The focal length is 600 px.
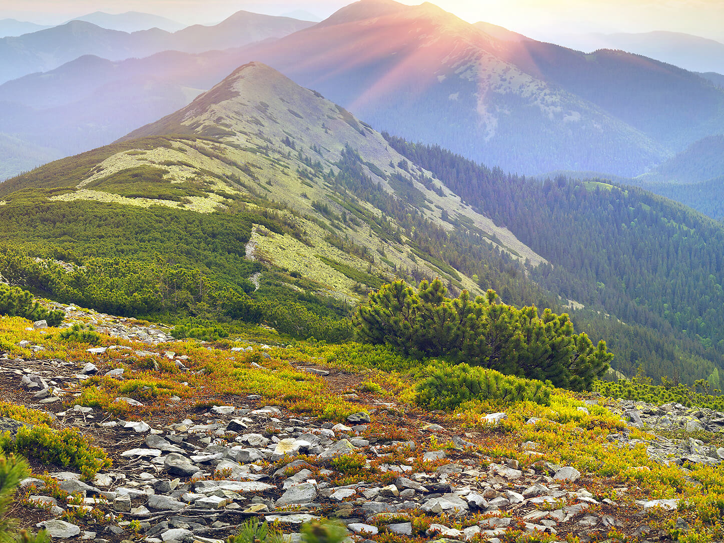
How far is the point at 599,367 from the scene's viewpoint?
62.5ft

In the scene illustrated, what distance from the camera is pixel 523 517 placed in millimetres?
7051

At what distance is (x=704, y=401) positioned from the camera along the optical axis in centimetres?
1957

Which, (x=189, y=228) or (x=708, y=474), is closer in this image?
(x=708, y=474)

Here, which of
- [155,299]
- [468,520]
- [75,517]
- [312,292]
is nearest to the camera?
[75,517]

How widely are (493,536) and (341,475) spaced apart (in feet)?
7.04

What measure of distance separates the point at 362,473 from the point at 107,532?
348 cm

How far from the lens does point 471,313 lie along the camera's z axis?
1765 cm

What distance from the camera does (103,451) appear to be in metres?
7.59

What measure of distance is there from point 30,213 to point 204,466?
2029 inches

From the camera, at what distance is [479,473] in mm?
8453

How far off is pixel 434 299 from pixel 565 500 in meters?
10.9

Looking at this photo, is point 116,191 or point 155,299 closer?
point 155,299

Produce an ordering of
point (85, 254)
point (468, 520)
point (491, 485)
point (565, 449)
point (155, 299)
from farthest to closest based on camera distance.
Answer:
point (85, 254)
point (155, 299)
point (565, 449)
point (491, 485)
point (468, 520)

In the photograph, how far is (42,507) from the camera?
5.64 metres

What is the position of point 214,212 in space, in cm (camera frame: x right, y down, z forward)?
(-1594, -630, 6277)

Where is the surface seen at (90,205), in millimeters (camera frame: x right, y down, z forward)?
(-25626, -6238, 53196)

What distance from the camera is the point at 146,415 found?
967 centimetres

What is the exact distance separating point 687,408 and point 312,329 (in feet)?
47.3

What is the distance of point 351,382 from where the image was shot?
14.8 metres

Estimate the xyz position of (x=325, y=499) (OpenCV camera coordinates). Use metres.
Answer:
(-0.45, 2.68, 7.05)

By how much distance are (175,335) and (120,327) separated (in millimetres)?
2101

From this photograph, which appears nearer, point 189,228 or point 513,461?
point 513,461
